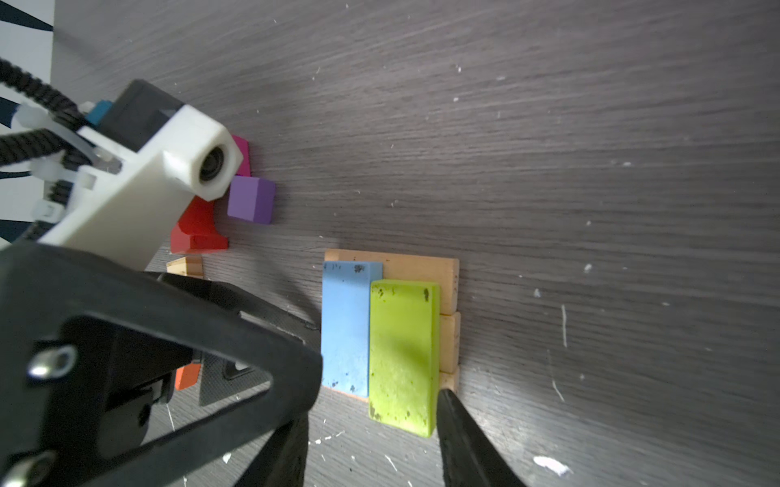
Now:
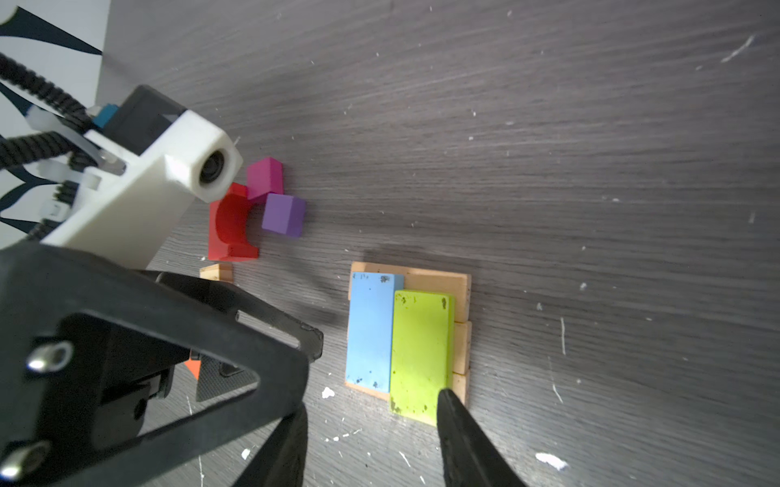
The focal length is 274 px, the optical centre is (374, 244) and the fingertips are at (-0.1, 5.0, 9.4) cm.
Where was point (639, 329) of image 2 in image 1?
[654, 316]
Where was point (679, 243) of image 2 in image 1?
[703, 213]
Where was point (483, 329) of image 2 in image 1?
[473, 320]
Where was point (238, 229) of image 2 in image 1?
[206, 218]
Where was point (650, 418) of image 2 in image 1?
[666, 417]
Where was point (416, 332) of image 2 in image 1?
[395, 328]
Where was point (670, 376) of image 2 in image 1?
[690, 369]
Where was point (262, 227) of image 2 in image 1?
[228, 214]
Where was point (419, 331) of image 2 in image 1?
[400, 327]
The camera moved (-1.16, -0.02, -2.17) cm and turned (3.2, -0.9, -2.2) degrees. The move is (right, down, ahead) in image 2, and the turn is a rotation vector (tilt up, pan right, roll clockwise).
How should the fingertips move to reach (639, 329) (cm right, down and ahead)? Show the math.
In image 1: (654, 316)
Lens distortion: small
Corrected for the turn = (654, 316) rotated by (-3.2, 0.9, 2.2) degrees = (665, 345)
Shift in x = 665 - 639 = 26 px
Pixels from centre = 665 - 374 = 291 px
Depth = (focal length × move right - pixels from centre × move ahead) / shift = (274 × (-1.16) - 291 × (-2.17)) / 26 = (-317.84 - (-631.47)) / 26 = 313.63 / 26 = 12.1 cm
Right of the camera ≈ 11.8 cm
Down from the camera ≈ 3.5 cm
Offset = (right, down, depth) - fingertips = (11.8, 3.5, 12.1) - (-0.1, 5.0, 9.4) = (11.9, -1.5, 2.7) cm
Would closing now pinch that exact spot? no
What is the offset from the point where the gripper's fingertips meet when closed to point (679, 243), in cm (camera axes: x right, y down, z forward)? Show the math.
In image 1: (703, 213)
Lens distortion: small
Corrected for the turn = (703, 213) rotated by (-3.2, 0.9, 2.2) degrees = (713, 241)
Shift in x = 713 - 679 = 34 px
Pixels from centre = 713 - 374 = 339 px
Depth = (focal length × move right - pixels from centre × move ahead) / shift = (274 × (-1.16) - 339 × (-2.17)) / 34 = (-317.84 - (-735.63)) / 34 = 417.79 / 34 = 12.3 cm
Right of the camera = (x - centre x) × depth / focal length = (679 - 374) × 12.3 / 274 = 13.7 cm
Down from the camera = (y - centre y) × depth / focal length = (243 - 244) × 12.3 / 274 = 0.0 cm
Offset = (right, down, depth) - fingertips = (13.7, 0.0, 12.3) - (-0.1, 5.0, 9.4) = (13.8, -5.0, 2.9) cm
Would closing now pinch that exact spot? no
